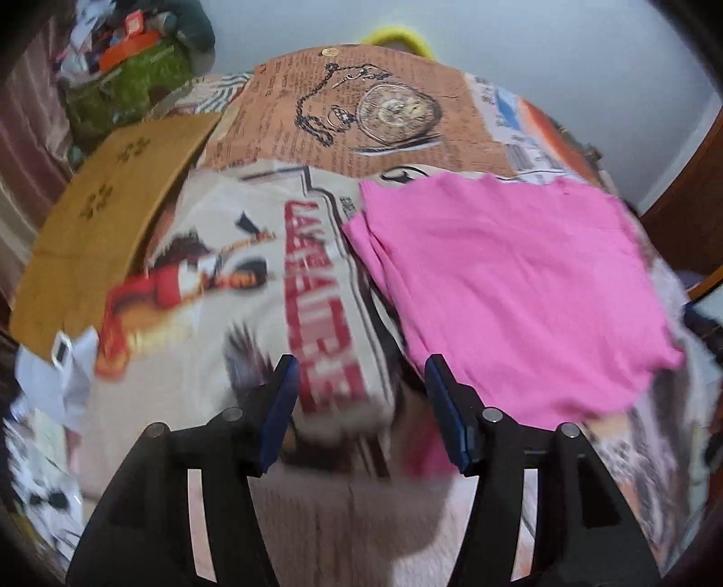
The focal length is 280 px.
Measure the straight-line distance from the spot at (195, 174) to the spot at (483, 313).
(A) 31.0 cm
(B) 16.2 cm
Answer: (A) 31.0 cm
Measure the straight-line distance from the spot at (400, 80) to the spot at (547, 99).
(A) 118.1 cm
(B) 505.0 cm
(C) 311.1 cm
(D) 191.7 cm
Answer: (A) 118.1 cm
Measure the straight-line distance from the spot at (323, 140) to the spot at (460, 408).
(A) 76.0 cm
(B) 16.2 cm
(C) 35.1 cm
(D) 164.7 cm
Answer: (C) 35.1 cm
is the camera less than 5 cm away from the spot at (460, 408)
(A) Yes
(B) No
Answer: (B) No
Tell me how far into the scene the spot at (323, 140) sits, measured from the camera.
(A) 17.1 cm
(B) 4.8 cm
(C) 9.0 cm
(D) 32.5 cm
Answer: (D) 32.5 cm
